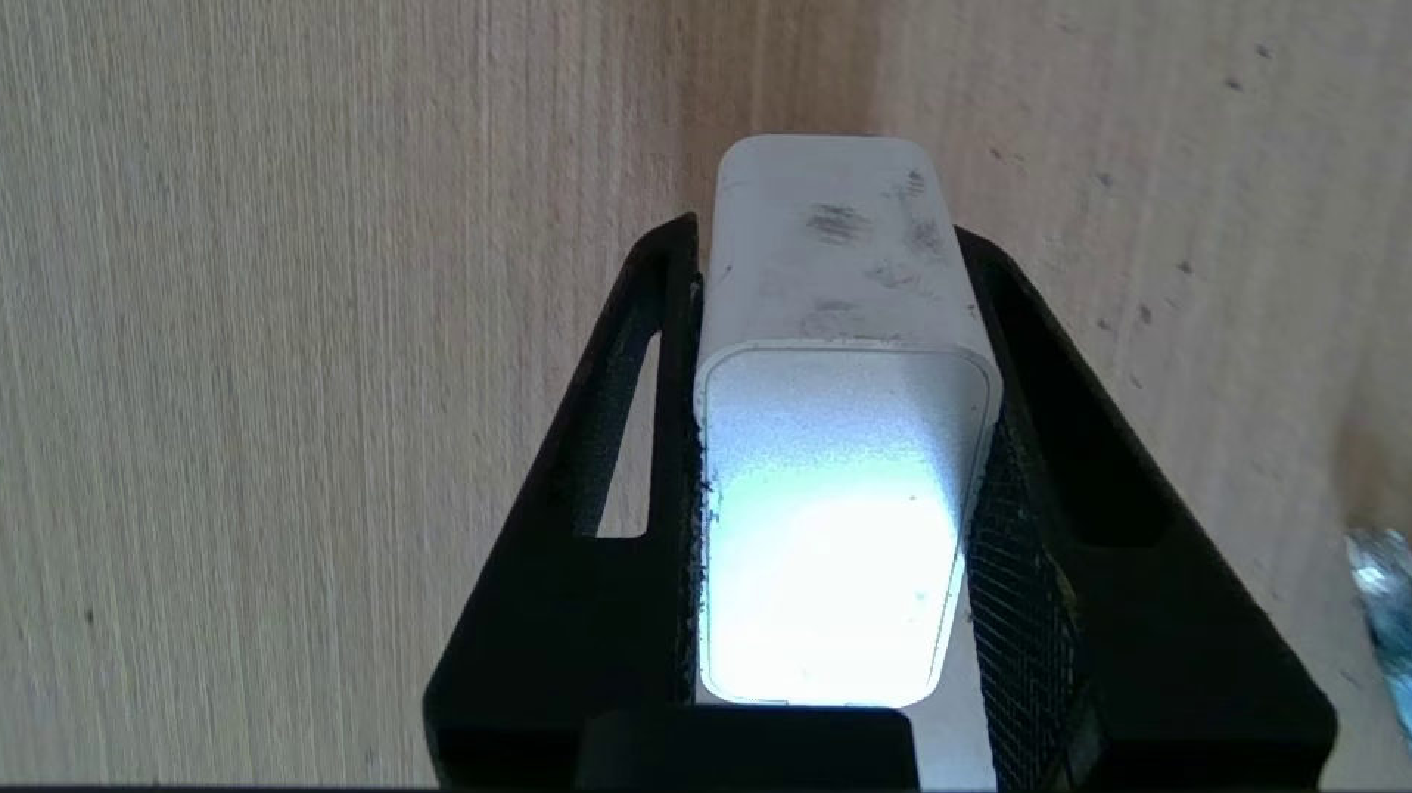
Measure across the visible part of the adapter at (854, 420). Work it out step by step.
Real size ≈ 3.1 cm
Edge pixels: (695, 417), (996, 424)
Size in pixels = sqrt((996 - 695)^2 + (424 - 417)^2) = 301 px
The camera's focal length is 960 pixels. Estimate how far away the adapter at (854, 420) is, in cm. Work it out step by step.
Depth = focal length * real size / size in pixels = 960 * 3.1 / 301 = 9.9 cm
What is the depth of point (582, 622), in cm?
7.4
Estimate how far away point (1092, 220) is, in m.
0.162
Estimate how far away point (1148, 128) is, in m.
0.160
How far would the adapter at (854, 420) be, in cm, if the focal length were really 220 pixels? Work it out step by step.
Depth = focal length * real size / size in pixels = 220 * 3.1 / 301 = 2.3 cm
